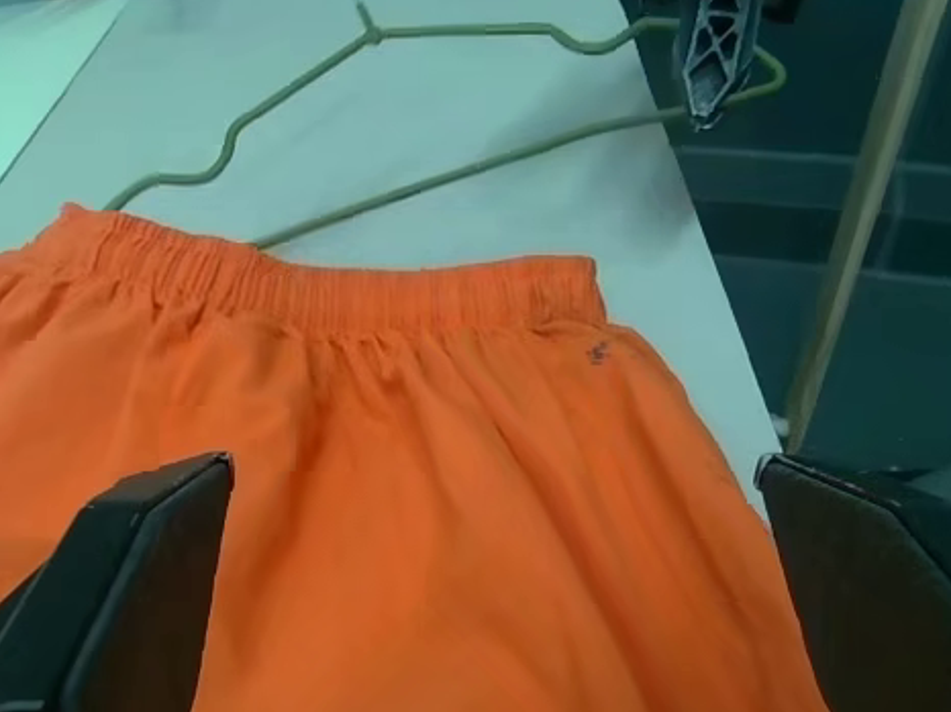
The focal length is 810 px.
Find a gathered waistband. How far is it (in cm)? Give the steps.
Location: (223, 276)
Edges: (25, 250), (603, 310)
Size in the image = √((603 - 25)² + (310 - 250)²) = 581 px
Actual size ≈ 23.0 cm
Depth = focal length · actual size / size in the image = 810 · 23.0 / 581 = 32.1 cm
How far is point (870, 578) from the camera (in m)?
0.081
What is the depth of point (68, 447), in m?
0.270
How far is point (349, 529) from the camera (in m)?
0.240
